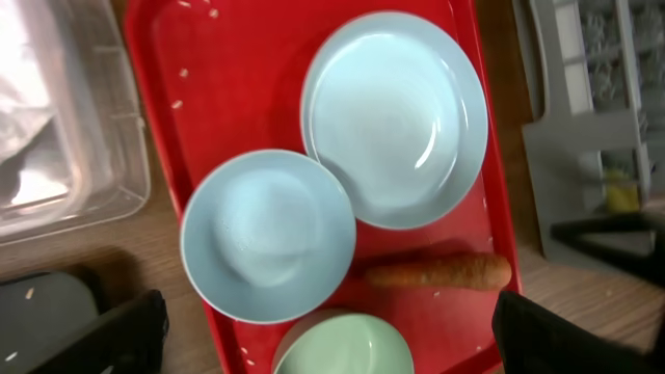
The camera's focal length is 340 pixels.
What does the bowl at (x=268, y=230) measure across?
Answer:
around 0.118 m
